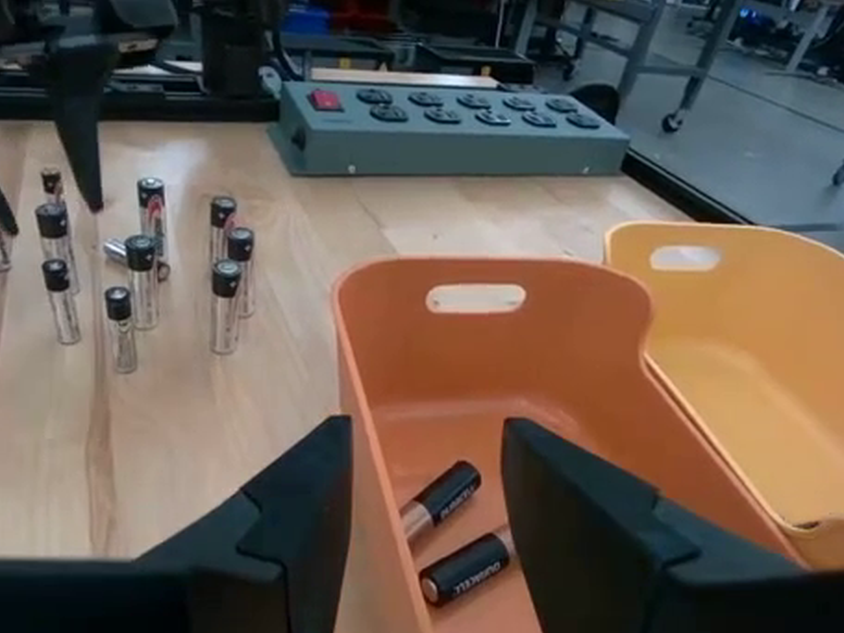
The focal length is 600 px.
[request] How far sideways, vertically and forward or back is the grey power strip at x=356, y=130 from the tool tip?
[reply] 3 cm left, 4 cm up and 40 cm forward, gripper frame.
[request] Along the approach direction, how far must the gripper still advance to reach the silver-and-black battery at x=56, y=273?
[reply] Approx. 17 cm.
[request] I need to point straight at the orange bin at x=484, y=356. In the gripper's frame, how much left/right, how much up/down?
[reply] To line the gripper up with the orange bin at x=484, y=356 in its own frame, it should move 4 cm right and 5 cm down.
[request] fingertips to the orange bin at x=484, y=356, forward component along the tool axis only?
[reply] Estimated 16 cm.
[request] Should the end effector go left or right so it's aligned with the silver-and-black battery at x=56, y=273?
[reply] It's left for the silver-and-black battery at x=56, y=273.
